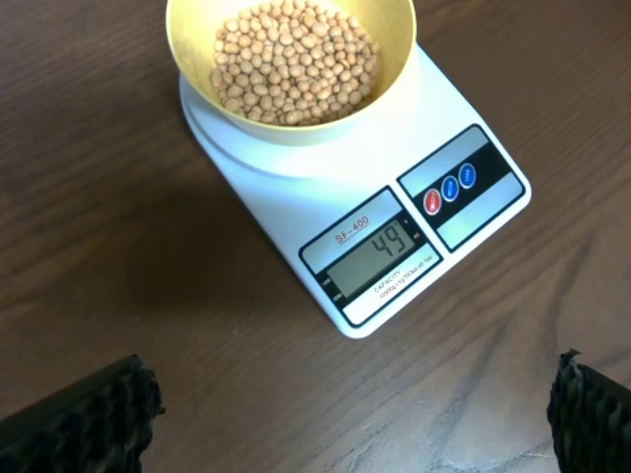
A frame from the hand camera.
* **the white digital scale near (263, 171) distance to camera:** 23.9 centimeters.
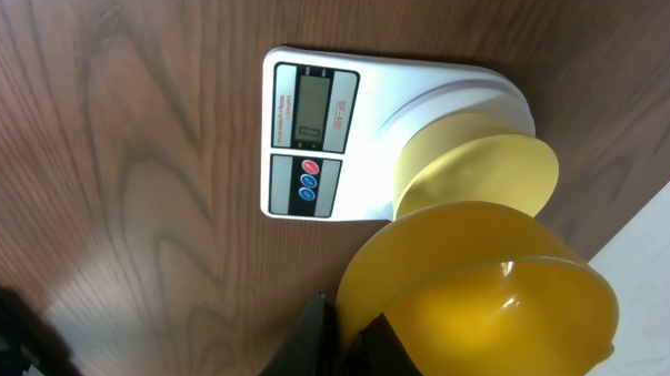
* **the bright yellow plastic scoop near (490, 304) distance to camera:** 10.5 centimeters.
